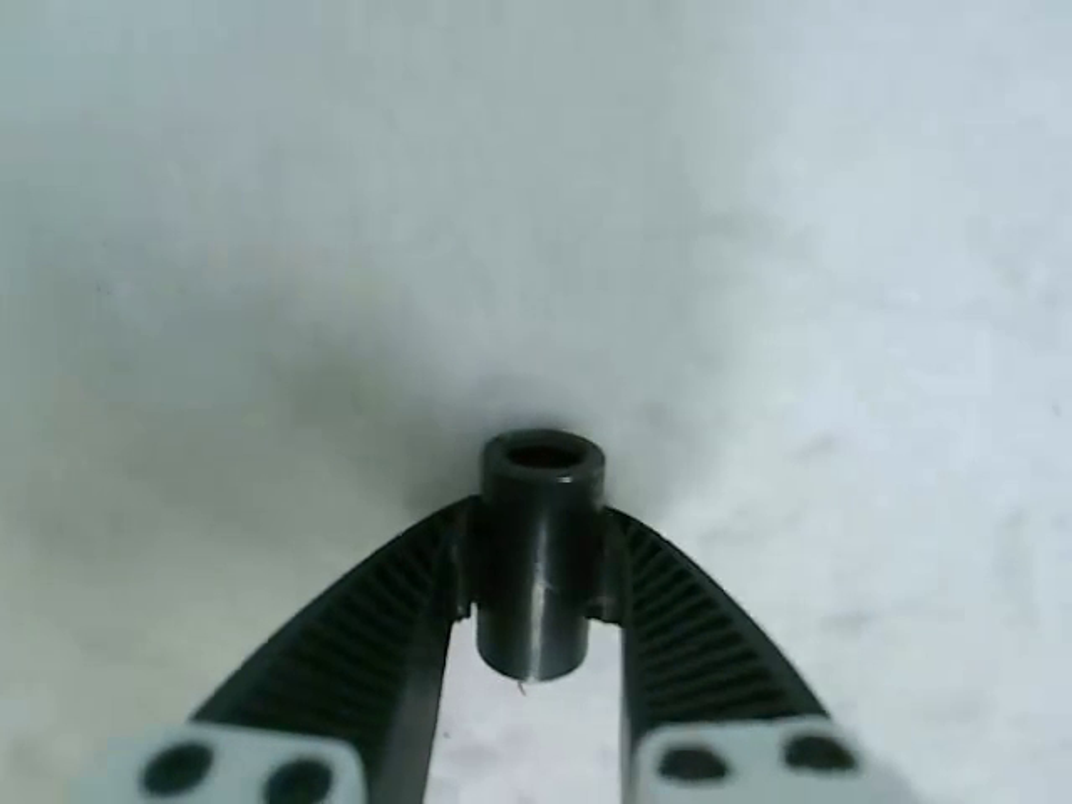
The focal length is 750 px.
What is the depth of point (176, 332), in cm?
12.4
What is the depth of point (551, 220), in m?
0.12
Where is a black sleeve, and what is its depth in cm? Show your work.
Location: (540, 553)
Endpoints: (542, 429), (542, 680)
Span in the image = 680 - 429 = 251 px
True span ≈ 4.2 cm
Distance from the camera = focal length × true span / span in the image = 750 × 4.2 / 251 = 12.5 cm
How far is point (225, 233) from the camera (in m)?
0.12
